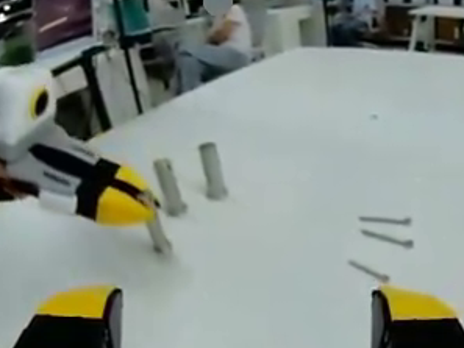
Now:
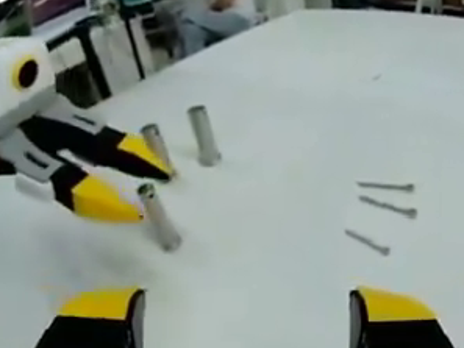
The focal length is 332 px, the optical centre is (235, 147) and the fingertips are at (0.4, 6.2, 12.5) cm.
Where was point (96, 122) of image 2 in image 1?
[94, 153]
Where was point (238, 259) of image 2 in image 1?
[245, 288]
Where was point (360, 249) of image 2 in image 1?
[361, 278]
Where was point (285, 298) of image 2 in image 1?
[290, 324]
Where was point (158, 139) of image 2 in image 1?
[169, 174]
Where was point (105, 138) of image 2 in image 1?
[102, 168]
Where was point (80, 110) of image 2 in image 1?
[78, 141]
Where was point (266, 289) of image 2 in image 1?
[272, 315]
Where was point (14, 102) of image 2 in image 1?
[27, 128]
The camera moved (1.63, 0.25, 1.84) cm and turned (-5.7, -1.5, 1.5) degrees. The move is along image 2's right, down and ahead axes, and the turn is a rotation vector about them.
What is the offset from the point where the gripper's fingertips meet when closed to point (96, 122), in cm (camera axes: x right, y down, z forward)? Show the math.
In image 1: (94, 153)
Lens distortion: too large to triangulate
Depth by eye: about 26.0 cm
Right of the camera: about -11.7 cm
Down from the camera: about -2.1 cm
Offset = (right, down, depth) - fingertips = (-11.7, -2.1, 26.0) - (0.4, 6.2, 12.5) = (-12.1, -8.3, 13.5) cm
Between the fingers? no
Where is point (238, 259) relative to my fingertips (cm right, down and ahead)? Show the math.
In image 1: (245, 288)
Lens distortion: too large to triangulate
Depth by eye: about 24.3 cm
Right of the camera: about 0.2 cm
Down from the camera: about 8.6 cm
Offset = (right, down, depth) - fingertips = (0.2, 8.6, 24.3) - (0.4, 6.2, 12.5) = (-0.2, 2.4, 11.8) cm
Between the fingers? no
